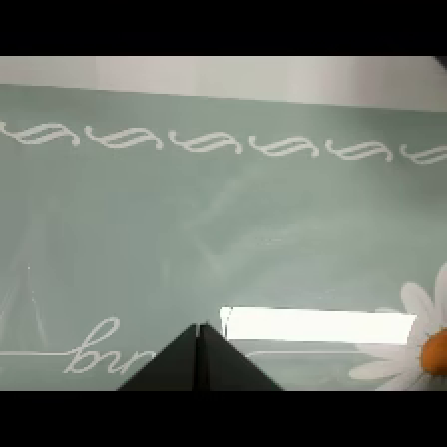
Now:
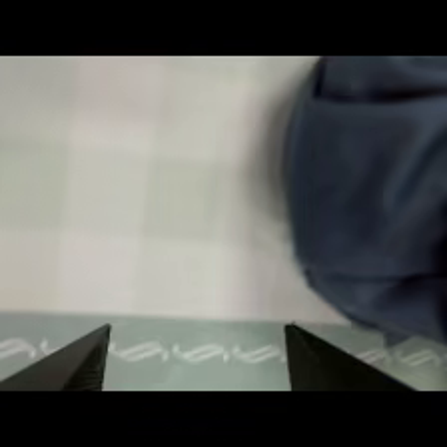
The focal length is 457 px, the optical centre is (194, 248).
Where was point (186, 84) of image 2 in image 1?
out of view
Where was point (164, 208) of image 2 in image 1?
out of view
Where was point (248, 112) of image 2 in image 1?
out of view
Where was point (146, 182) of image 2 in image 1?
out of view
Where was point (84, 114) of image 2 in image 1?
out of view
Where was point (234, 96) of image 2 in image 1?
out of view
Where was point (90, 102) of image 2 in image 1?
out of view
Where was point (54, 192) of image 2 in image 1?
out of view
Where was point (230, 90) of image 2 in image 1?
out of view
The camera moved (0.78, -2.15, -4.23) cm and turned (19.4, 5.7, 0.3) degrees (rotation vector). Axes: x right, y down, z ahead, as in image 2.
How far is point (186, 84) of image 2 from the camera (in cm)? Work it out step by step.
Match in image 1: out of view, so can't triangulate
Estimated depth ≈ 24.7 cm
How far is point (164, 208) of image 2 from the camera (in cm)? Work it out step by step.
Match in image 1: out of view, so can't triangulate
Estimated depth ≈ 25.5 cm
